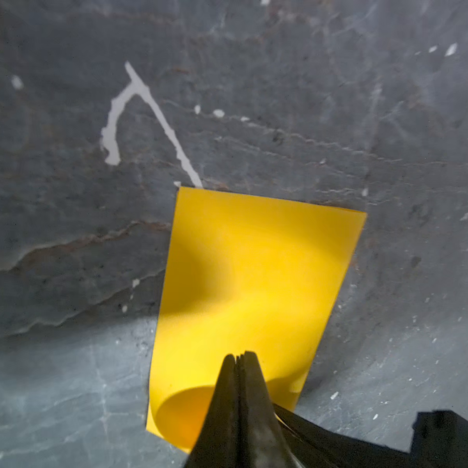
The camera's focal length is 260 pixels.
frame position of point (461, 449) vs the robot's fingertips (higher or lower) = lower
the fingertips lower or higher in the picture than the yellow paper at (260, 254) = lower
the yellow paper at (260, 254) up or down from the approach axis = up
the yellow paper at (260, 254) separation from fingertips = 4.3 cm
